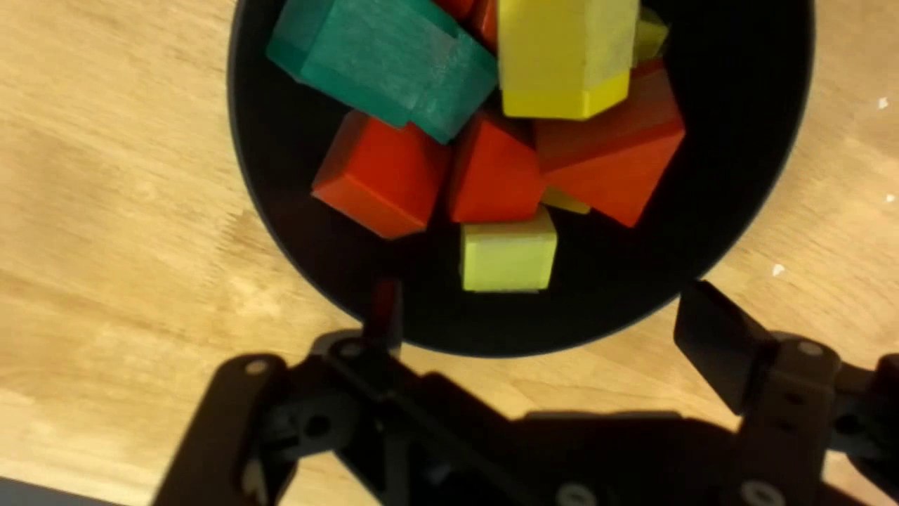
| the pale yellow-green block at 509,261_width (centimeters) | 3 |
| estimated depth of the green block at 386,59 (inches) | 6 |
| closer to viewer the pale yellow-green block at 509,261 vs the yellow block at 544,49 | yellow block |
